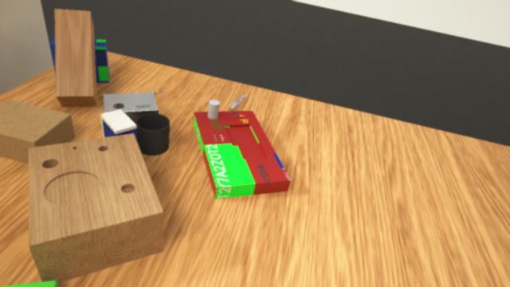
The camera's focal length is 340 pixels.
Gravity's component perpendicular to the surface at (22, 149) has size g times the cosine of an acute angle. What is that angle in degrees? Around 90 deg
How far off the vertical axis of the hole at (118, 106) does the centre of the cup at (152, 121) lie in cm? Around 6.2 cm
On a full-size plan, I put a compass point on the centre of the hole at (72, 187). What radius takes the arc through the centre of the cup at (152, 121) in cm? Around 16.7 cm
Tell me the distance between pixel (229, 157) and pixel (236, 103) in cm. Around 18.0 cm
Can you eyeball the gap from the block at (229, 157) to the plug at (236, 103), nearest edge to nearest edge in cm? Around 3.1 cm
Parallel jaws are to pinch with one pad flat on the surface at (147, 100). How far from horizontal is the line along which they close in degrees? Around 88 deg
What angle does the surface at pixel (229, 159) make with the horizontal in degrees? Around 0 deg
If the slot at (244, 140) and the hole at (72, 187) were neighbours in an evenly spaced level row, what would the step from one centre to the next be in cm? Around 24.9 cm
